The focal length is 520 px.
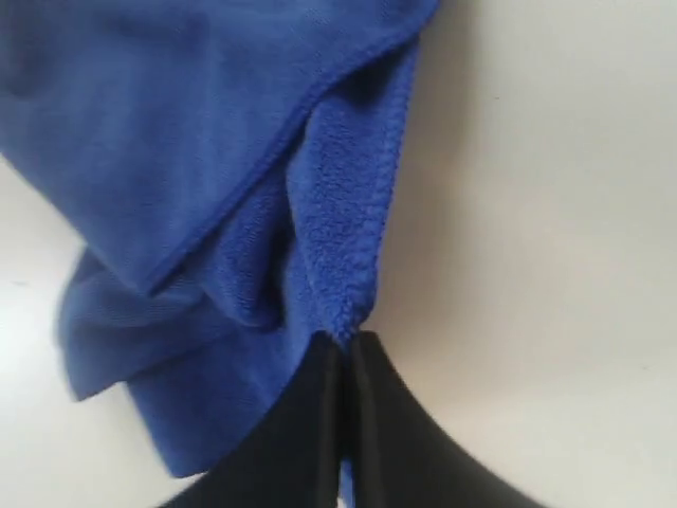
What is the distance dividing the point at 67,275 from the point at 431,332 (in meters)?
0.18

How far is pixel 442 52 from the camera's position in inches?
7.82

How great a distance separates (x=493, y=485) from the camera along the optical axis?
6.3 centimetres

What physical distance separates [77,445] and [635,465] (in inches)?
10.29

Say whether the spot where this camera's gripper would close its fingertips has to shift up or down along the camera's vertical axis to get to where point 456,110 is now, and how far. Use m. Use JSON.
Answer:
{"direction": "up", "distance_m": 0.078}

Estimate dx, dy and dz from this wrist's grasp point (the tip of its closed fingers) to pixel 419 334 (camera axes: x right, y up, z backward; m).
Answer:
(0.032, -0.010, -0.092)

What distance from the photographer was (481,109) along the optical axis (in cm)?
19.6

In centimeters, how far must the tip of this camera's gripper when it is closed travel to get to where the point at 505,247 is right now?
10.4

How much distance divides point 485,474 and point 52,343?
0.27 metres

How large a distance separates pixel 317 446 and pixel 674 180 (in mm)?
166

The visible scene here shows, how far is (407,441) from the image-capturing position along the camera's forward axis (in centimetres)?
7.4

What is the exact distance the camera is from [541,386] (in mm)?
201

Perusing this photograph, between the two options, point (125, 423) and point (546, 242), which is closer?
point (546, 242)

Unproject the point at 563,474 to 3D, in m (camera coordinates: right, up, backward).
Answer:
(0.088, -0.095, -0.204)

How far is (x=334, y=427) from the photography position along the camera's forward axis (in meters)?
0.08

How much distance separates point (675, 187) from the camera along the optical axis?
7.08 inches

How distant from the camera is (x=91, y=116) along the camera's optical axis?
0.24m

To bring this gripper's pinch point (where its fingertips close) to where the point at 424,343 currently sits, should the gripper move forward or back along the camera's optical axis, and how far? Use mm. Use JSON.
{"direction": "forward", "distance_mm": 92}

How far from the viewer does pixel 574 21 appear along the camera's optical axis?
18.4cm

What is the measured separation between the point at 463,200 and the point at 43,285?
0.22 m

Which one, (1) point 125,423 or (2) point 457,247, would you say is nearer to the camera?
(2) point 457,247

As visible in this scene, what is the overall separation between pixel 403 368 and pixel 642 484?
9.7 cm

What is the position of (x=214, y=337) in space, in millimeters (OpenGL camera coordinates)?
(-53, -46, -225)

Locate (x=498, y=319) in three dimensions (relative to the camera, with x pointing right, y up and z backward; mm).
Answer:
(63, -34, -202)
